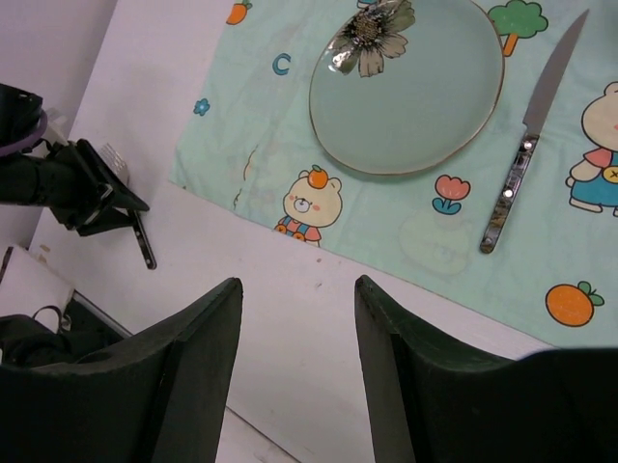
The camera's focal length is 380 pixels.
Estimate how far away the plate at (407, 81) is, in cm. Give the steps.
Actual size ≈ 20.0 cm
Opposite edges: (311, 87), (500, 87)
Size in pixels = 500 - 311 = 189 px
Depth = focal length * actual size / size in pixels = 380 * 20.0 / 189 = 40.2 cm
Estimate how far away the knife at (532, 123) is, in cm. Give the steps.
Actual size ≈ 22.1 cm
Opposite edges: (482, 252), (572, 24)
Size in pixels = sqrt((572 - 482)^2 + (252 - 24)^2) = 245 px
Depth = focal length * actual size / size in pixels = 380 * 22.1 / 245 = 34.3 cm
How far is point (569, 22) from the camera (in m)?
0.342
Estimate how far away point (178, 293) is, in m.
0.506
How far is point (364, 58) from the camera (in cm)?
42.1
